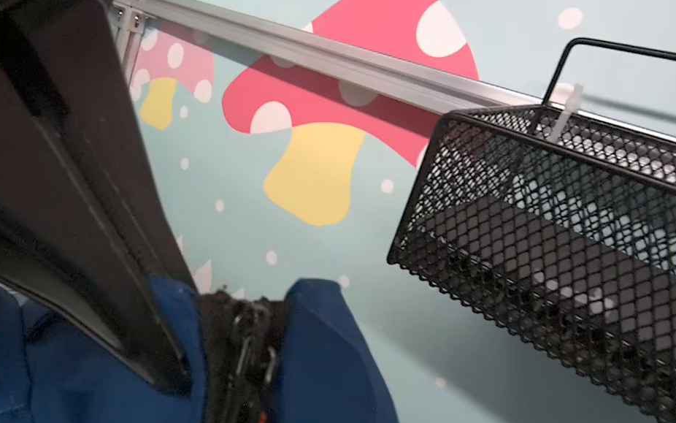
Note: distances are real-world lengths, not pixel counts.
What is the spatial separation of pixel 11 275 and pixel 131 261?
3.9 cm

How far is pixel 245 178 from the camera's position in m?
0.577

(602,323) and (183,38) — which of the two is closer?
(602,323)

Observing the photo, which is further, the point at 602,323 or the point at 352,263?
the point at 352,263

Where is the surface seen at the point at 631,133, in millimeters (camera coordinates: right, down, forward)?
(172, -45, 372)

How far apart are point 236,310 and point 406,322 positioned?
40.2 centimetres

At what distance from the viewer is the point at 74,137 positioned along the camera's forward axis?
85 mm

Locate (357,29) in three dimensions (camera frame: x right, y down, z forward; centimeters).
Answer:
(1.3, -16.7, 51.0)

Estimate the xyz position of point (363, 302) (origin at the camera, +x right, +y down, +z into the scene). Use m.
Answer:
(0.019, 0.082, 0.507)

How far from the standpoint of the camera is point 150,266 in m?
0.099

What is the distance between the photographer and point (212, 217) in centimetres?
60.5

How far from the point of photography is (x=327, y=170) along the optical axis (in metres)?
0.526

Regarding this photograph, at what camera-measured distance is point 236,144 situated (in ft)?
1.919

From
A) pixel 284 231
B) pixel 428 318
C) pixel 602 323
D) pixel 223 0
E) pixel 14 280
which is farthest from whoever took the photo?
pixel 223 0

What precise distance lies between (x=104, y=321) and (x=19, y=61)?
5.3 centimetres

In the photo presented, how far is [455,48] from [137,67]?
1.447 ft

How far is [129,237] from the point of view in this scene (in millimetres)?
96

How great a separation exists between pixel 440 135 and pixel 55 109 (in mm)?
214

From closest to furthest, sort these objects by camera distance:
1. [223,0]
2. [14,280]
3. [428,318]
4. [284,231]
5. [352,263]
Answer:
[14,280] → [428,318] → [352,263] → [284,231] → [223,0]

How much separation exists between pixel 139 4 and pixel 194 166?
0.225 metres

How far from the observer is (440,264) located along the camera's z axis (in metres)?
0.287

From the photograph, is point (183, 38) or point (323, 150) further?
point (183, 38)

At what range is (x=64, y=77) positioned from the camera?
8.3 cm
